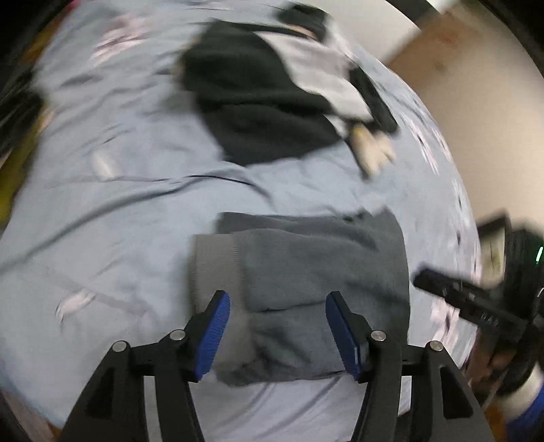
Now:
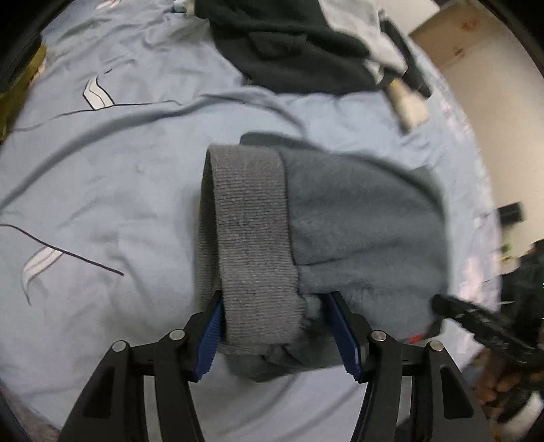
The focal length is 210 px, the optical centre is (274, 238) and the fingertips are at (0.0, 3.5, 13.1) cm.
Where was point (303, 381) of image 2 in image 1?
[275, 389]
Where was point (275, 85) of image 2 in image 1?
[248, 155]
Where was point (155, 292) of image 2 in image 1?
[164, 325]
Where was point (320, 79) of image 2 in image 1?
[288, 143]
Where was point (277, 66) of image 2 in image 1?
[250, 137]
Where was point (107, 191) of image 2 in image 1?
[124, 254]
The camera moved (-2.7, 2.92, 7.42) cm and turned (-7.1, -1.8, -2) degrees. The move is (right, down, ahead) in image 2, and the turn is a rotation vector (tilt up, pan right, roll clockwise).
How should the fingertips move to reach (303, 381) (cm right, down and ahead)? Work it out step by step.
Same point in image 1: (275, 389)
Lens distortion: too large to triangulate
Depth: about 15.9 cm
Right of the camera: about 2.7 cm
Down from the camera: about 13.2 cm
From the fingertips = (right, down, depth) - fingertips = (2.7, 13.2, 15.9) - (0.0, 3.5, 13.1) = (2.7, 9.7, 2.8) cm
Between the fingers? no
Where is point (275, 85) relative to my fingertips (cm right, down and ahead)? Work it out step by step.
Same point in image 1: (248, 155)
Lens distortion: too large to triangulate
Depth: about 19.8 cm
Right of the camera: about 0.1 cm
Down from the camera: about -18.0 cm
From the fingertips = (right, down, depth) - fingertips = (0.1, -18.0, 19.8) - (0.0, 3.5, 13.1) = (0.1, -21.5, 6.7) cm
Between the fingers? no
